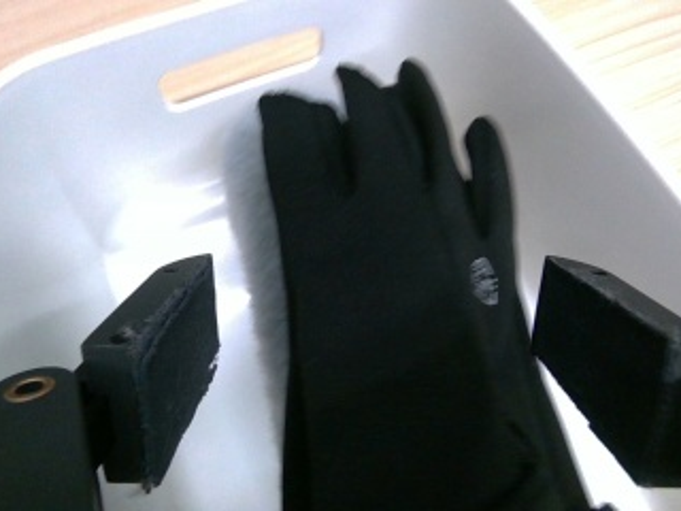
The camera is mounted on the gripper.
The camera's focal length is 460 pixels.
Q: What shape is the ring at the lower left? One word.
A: Round
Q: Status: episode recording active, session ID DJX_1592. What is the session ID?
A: The session ID is DJX_1592.
Q: What's the camera's distance to the white plastic bin @ 35,179? Roughly is fine. Answer in a sentence.
A: That's 164 mm.
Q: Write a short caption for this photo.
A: A black glove lies in a white bin between two dark gripper jaws.
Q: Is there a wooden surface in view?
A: Yes, outside the bin.
